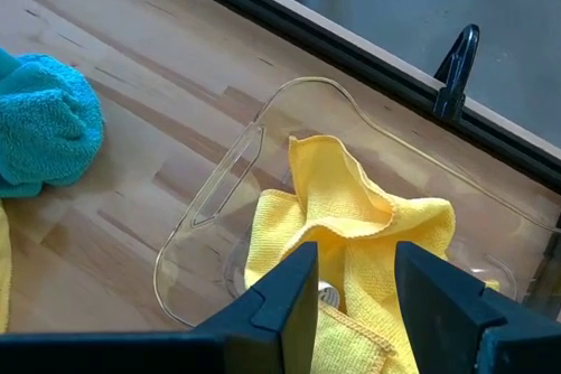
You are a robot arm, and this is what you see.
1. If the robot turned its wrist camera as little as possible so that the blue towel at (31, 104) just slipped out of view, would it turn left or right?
right
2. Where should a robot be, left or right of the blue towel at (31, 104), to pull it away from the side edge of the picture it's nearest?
right
